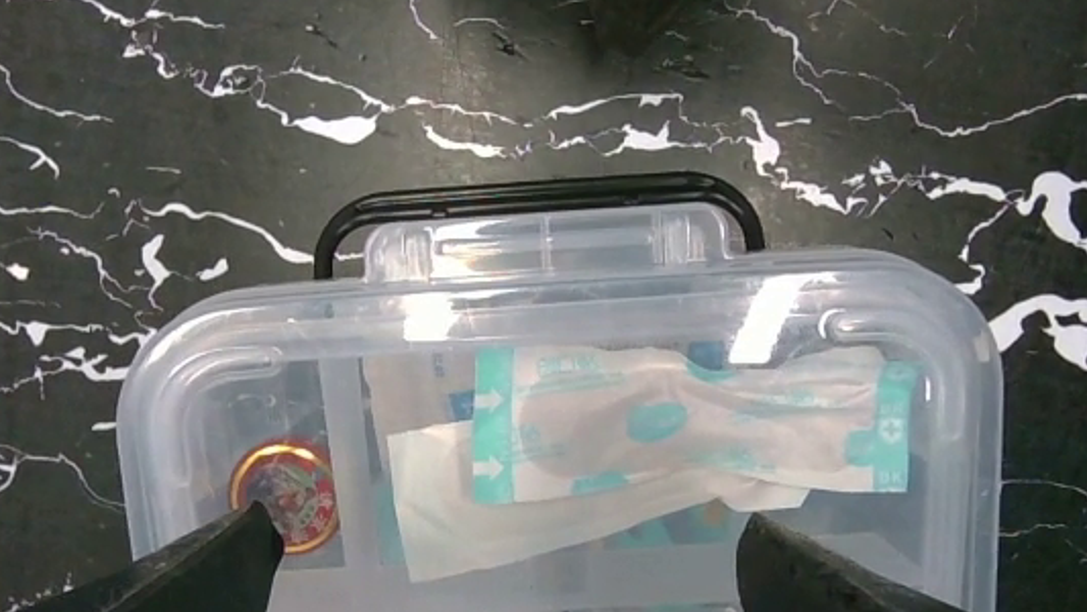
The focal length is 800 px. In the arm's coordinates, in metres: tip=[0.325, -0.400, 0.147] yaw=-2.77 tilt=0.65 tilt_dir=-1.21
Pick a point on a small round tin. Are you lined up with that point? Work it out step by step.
Small round tin: pixel (286, 474)
Spot straight below the gripper: (499, 505)
Gap right in the picture: about -0.045 m
Gap up in the picture: about 0.006 m
Picture right, in the arm's axes = (cos(yaw), sin(yaw)) = (cos(-2.77), sin(-2.77)) = (-0.932, -0.363)
Picture up, in the arm's axes = (-sin(yaw), cos(yaw)) = (0.363, -0.932)
Move = gap right * picture right + gap up * picture up = -0.045 * (-0.932, -0.363) + 0.006 * (0.363, -0.932) = (0.044, 0.011) m
New position = tip + move = (0.325, -0.400) + (0.044, 0.011) = (0.369, -0.389) m
Length of the move = sqrt(0.044^2 + 0.011^2) = 0.045 m
Lined up (within 0.02 m)? 0.045 >= 0.02, so no
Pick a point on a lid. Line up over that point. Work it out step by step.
Lid: pixel (549, 406)
Spot straight below the gripper: (499, 505)
Gap right in the picture: about 0.009 m
Gap up in the picture: about 0.021 m
Picture right, in the arm's axes = (cos(yaw), sin(yaw)) = (cos(-2.77), sin(-2.77)) = (-0.932, -0.363)
Picture up, in the arm's axes = (-sin(yaw), cos(yaw)) = (0.363, -0.932)
Move = gap right * picture right + gap up * picture up = 0.009 * (-0.932, -0.363) + 0.021 * (0.363, -0.932) = (-0.001, -0.023) m
New position = tip + move = (0.325, -0.400) + (-0.001, -0.023) = (0.324, -0.423) m
Length of the move = sqrt((-0.001)^2 + (-0.023)^2) = 0.023 m
Lined up to begin with (within 0.02 m)? 0.023 >= 0.02, so no
